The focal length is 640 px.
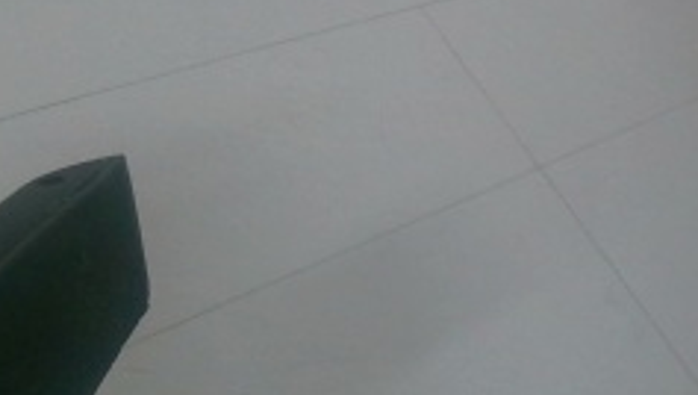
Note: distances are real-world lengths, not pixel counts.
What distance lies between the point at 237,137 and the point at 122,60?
5.3 cm

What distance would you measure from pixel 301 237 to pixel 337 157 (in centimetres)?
3.6

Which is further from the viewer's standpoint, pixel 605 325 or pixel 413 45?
pixel 413 45

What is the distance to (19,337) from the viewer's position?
6.7cm

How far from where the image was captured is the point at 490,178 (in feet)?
0.793

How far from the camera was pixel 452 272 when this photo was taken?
0.218m

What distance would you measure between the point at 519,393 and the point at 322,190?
0.096m

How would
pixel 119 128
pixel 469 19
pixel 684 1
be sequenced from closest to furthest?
pixel 119 128 < pixel 469 19 < pixel 684 1

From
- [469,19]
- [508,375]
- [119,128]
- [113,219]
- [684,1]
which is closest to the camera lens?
[113,219]

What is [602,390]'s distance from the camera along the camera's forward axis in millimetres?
202

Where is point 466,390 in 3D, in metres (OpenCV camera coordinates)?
(0.037, 0.061, 0.197)

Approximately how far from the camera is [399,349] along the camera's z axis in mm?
201

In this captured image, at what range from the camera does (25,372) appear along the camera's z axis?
68mm

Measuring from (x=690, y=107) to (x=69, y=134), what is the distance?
0.253m

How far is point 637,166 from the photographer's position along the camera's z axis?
0.255m

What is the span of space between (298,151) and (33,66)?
9.8 centimetres

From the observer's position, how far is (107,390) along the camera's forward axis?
0.603 ft

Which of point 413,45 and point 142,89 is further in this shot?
point 413,45

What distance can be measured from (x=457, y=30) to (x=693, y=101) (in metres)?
0.111

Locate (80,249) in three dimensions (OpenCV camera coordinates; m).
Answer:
(-0.031, 0.006, 0.078)

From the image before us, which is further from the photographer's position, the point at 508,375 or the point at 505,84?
the point at 505,84

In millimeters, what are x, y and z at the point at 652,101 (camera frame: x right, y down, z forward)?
(134, -42, 275)

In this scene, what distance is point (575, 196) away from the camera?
0.243 m
